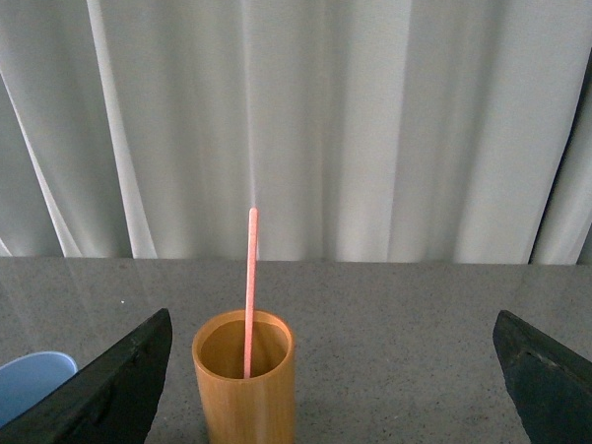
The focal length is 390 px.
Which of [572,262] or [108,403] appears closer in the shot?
[108,403]

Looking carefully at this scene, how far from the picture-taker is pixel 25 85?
0.50 m

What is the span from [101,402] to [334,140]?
528 millimetres

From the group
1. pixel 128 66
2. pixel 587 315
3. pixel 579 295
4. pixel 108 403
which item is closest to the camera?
pixel 108 403

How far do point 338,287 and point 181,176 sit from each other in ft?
0.94

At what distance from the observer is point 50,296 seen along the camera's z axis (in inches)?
22.27

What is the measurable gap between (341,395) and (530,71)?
0.45 metres

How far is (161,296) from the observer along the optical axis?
564 millimetres

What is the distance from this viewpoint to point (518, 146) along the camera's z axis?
21.29 inches

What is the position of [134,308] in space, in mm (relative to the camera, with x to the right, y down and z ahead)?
(-226, 121, 541)

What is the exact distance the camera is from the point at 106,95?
0.50 metres

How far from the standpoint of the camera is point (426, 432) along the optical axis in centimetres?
37.5

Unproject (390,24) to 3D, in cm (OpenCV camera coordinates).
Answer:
(11.1, -23.3, 46.5)

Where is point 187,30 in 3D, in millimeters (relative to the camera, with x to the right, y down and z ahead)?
(-140, -247, 507)

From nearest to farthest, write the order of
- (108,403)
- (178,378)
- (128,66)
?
(108,403) < (178,378) < (128,66)

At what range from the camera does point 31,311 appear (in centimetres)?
53.9

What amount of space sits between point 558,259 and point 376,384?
0.40 meters

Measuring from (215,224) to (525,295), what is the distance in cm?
48.7

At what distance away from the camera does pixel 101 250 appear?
0.66 meters

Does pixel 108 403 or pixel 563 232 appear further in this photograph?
pixel 563 232

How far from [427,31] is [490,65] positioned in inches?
3.97

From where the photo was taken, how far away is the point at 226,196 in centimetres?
63.5

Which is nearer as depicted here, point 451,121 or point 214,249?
point 451,121
